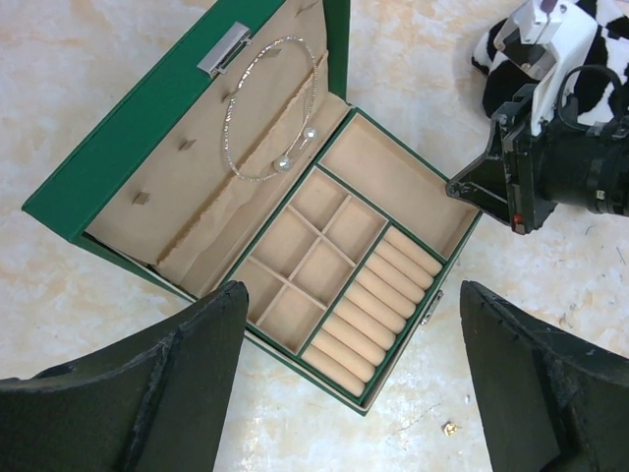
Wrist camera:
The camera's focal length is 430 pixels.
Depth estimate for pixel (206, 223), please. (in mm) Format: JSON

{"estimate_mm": 318}

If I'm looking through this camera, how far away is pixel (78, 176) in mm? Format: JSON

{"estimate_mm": 196}

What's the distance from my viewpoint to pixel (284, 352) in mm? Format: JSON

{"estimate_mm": 354}

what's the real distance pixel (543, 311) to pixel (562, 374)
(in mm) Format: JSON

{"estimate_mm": 454}

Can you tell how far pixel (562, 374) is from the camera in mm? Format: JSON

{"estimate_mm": 72}

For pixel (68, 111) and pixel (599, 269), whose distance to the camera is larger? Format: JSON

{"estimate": "pixel (599, 269)"}

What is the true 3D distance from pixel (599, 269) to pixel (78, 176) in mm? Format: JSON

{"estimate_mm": 540}

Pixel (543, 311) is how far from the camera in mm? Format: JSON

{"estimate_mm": 465}

